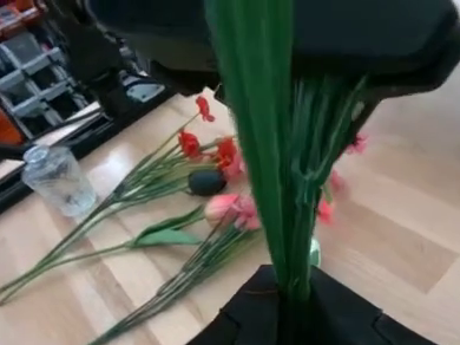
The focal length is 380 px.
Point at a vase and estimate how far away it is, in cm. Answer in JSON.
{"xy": [59, 178], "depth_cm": 50.7}
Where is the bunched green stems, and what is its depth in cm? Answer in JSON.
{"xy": [265, 112], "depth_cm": 7.3}
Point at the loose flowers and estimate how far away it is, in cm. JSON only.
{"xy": [165, 225], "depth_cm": 45.4}
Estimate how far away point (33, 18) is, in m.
1.84
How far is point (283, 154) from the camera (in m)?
0.08
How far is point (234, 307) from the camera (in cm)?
7.7
